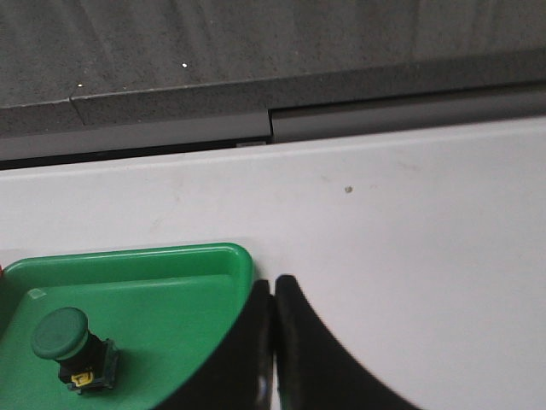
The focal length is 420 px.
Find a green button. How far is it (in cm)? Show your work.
Location: (60, 336)
Edges: (33, 333), (87, 333)
Size in the image = 87 − 33 = 54 px
True size ≈ 3.7 cm
Depth = focal length × true size / size in the image = 420 × 3.7 / 54 = 28.8 cm
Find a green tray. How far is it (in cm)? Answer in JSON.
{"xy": [167, 303], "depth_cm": 39.5}
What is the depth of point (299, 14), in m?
0.586
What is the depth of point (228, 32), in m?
0.569
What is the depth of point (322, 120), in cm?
53.2
